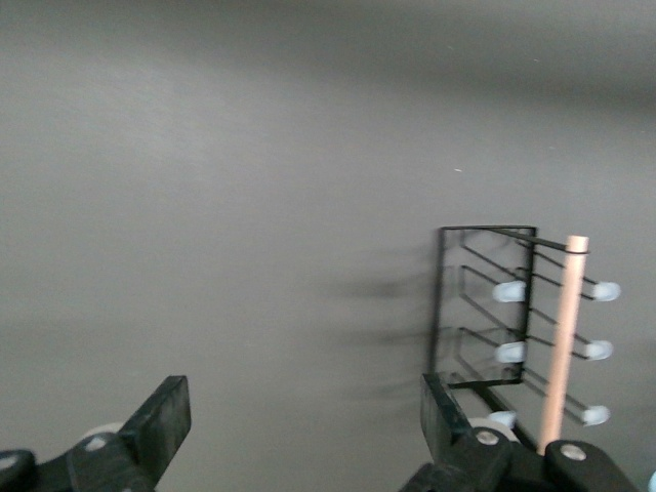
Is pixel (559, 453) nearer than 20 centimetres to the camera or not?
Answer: Yes
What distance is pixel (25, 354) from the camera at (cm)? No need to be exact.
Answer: Around 50 centimetres
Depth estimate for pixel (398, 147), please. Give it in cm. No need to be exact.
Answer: Around 50 centimetres
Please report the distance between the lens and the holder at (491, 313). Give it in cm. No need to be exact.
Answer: Around 55 centimetres
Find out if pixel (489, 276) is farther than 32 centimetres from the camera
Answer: Yes
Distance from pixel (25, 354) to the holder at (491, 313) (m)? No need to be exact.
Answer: Around 0.61 metres
